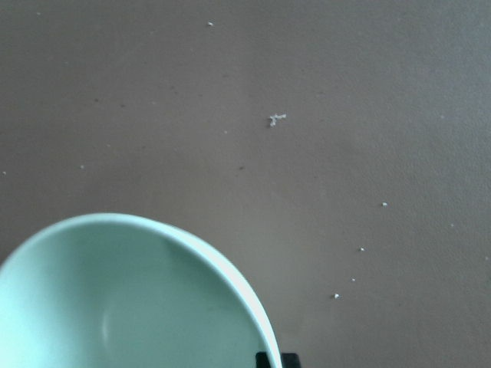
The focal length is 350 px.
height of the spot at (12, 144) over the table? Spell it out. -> zero centimetres
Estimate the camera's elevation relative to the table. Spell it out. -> eighteen centimetres
